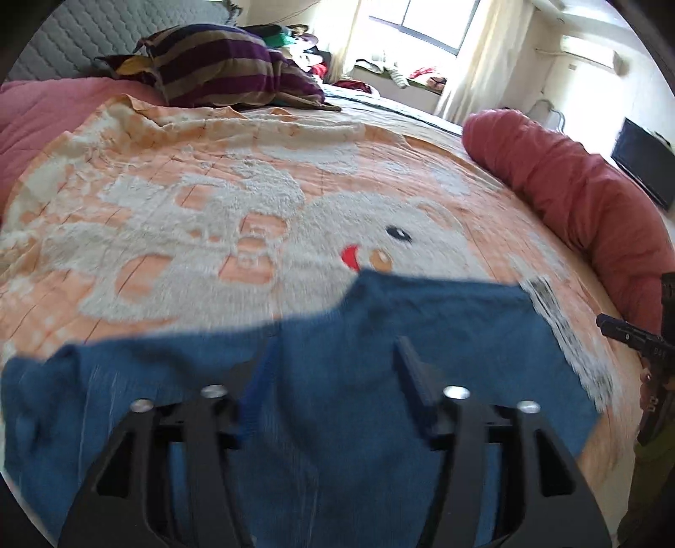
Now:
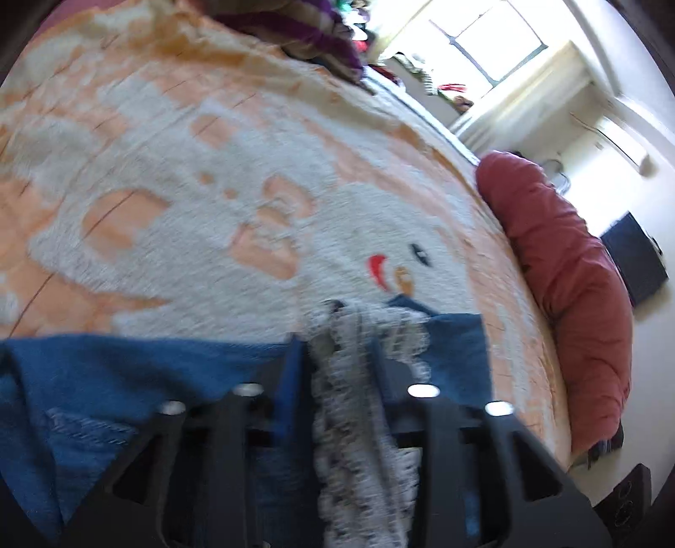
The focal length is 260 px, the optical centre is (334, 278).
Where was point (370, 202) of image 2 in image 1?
[340, 206]
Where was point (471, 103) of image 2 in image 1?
[444, 80]
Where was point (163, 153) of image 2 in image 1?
[160, 225]
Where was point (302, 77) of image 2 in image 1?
[258, 125]
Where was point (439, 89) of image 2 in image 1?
[409, 79]
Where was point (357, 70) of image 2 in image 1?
[314, 96]
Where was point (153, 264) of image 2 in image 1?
[166, 297]
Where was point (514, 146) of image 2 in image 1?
[499, 104]
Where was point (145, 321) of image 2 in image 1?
[164, 333]
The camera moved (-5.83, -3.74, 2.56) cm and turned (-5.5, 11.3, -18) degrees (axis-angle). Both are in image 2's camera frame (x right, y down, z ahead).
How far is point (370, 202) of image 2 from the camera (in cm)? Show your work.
Match in image 1: (340, 206)
Lens distortion: small
Without the rotation = (340, 206) rotated by (5.5, -11.3, 18) degrees = (316, 176)
Shift in x = 316 - 370 = -54 px
Pixels from centre = 316 - 334 = -18 px
Depth = (focal length × move right - pixels from centre × move ahead) / shift = (260 × (-5.83) - (-18) × 2.56) / (-54) = (-1515.8 - (-46.08)) / (-54) = -1469.72 / (-54) = 27.2 cm
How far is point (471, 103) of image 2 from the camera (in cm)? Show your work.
Match in image 1: (444, 80)
Lens distortion: too large to triangulate
Estimated depth ≈ 207.5 cm
